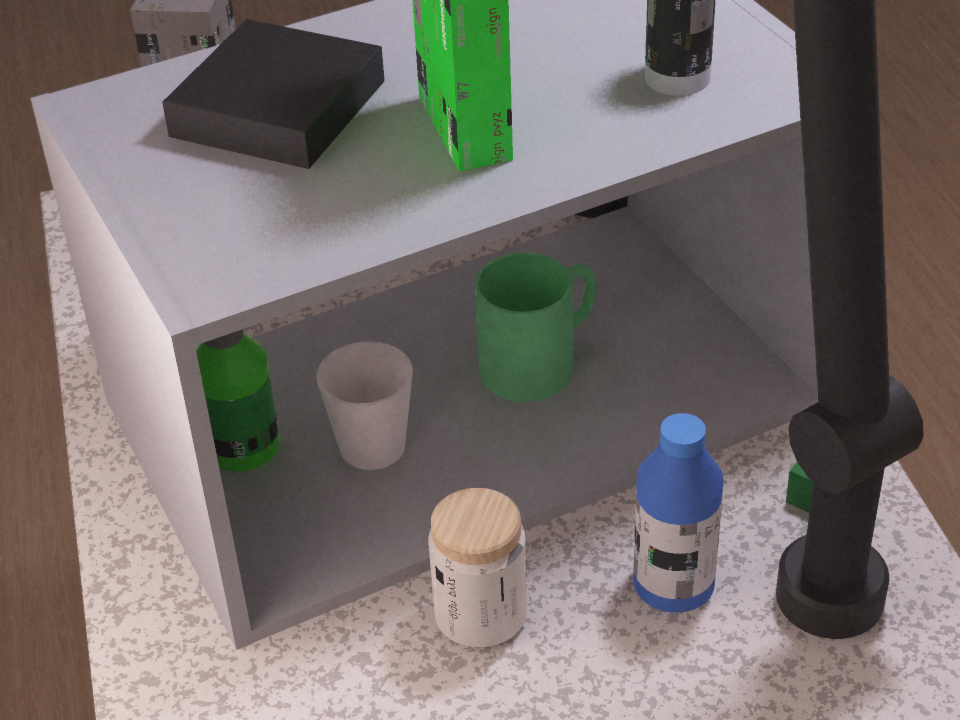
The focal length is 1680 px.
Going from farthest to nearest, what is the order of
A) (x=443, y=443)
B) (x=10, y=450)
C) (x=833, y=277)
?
(x=10, y=450) → (x=443, y=443) → (x=833, y=277)

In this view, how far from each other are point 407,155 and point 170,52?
435 millimetres

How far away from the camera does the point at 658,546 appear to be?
116.9 centimetres

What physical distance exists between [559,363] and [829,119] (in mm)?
431

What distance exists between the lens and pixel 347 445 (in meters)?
1.294

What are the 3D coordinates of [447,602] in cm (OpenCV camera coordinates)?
(-2.2, 16.8, 116.5)

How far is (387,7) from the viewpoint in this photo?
1.283m

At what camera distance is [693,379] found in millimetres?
1374

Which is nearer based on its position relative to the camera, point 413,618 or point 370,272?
point 370,272

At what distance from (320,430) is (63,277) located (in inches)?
13.19

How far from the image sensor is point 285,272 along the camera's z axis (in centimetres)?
104.5

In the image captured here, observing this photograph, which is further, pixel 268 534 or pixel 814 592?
pixel 268 534

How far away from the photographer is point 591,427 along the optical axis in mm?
1336

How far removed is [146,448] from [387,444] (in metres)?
0.182

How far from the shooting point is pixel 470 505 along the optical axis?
1.155 meters

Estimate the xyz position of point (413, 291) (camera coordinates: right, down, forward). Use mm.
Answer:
(-58, -60, 1472)

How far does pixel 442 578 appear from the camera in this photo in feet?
3.778
